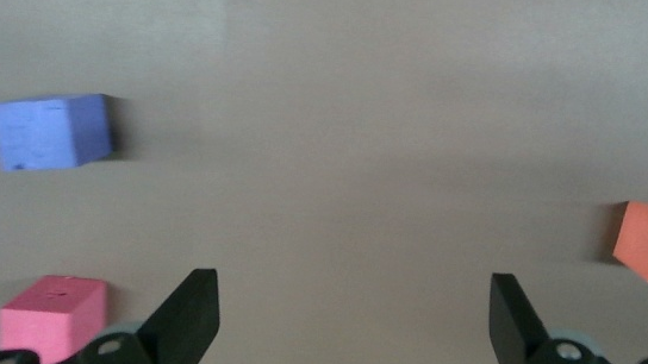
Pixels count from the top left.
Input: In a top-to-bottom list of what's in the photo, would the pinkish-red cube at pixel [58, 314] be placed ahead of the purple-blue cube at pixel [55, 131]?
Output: no
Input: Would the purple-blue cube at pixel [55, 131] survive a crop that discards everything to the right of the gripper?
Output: yes
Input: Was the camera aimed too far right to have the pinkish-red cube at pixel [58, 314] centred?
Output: yes
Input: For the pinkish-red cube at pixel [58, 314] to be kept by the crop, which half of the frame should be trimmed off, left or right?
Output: right
